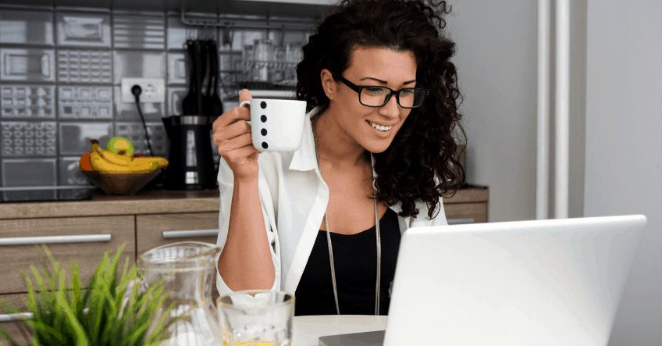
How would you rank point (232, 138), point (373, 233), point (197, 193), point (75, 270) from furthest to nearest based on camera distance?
point (197, 193), point (373, 233), point (232, 138), point (75, 270)

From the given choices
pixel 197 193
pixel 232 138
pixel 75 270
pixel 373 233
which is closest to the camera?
pixel 75 270

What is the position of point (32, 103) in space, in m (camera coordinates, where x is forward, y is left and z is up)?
(2.37, 1.14, 0.26)

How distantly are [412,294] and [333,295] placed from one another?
71cm

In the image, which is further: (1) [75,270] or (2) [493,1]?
(2) [493,1]

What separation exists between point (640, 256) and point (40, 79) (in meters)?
2.13

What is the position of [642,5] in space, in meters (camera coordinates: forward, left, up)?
(1.54, -0.76, 0.41)

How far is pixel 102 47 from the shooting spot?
2.44 meters

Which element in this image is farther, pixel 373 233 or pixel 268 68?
pixel 268 68

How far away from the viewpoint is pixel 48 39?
7.82 ft

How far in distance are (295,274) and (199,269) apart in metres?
0.67

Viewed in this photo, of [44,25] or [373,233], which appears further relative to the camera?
[44,25]

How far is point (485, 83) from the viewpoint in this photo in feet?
7.46

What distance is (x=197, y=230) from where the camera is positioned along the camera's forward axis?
200 cm

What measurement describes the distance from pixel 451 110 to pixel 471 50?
919 millimetres

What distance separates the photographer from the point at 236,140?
0.99 m

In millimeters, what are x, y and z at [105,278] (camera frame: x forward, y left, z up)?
(504, 185, -86)

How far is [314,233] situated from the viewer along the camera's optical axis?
133 cm

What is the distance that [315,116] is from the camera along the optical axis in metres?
1.51

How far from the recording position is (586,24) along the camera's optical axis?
170 centimetres

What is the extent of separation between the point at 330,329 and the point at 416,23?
0.72m

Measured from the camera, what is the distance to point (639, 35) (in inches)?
61.1

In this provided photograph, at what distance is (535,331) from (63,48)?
2.20 metres
